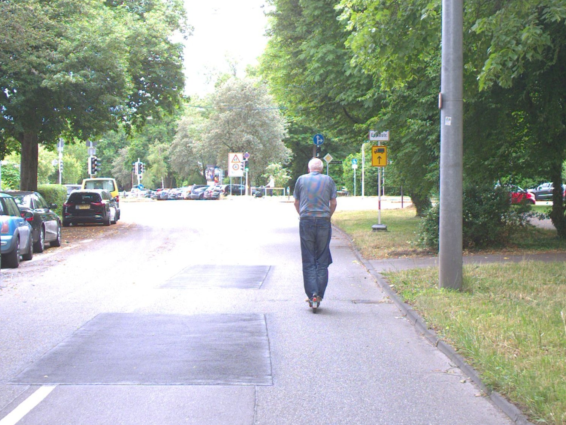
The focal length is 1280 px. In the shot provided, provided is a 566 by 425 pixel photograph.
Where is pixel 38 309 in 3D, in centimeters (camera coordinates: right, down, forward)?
(-307, 121, 1607)

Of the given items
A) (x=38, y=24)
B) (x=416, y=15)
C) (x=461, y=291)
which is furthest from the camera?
(x=38, y=24)

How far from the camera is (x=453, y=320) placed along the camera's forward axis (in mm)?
13272

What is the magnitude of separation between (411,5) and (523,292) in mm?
8000

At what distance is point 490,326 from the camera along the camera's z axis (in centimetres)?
1265

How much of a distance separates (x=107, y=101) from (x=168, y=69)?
6050 mm

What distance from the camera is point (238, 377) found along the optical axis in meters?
10.3

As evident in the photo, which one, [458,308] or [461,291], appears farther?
[461,291]

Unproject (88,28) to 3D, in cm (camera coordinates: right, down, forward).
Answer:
(-565, -531, 3723)

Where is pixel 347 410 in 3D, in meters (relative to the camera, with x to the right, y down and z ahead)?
(0.45, 1.37, 8.97)

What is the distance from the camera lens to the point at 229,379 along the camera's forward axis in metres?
10.3

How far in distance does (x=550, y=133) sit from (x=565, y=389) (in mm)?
19449

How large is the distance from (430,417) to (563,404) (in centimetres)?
108

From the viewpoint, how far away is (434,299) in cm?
1566

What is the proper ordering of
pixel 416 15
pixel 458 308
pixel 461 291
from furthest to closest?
pixel 416 15
pixel 461 291
pixel 458 308

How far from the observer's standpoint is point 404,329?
46.7 ft

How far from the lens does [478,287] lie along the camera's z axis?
1672 centimetres

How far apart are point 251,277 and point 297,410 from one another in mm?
12680

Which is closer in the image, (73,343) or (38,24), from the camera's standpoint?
(73,343)

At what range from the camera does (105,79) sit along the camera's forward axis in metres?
38.2

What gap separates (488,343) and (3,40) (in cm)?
2132

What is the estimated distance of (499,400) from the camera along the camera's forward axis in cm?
930

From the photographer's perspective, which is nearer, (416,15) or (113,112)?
(416,15)
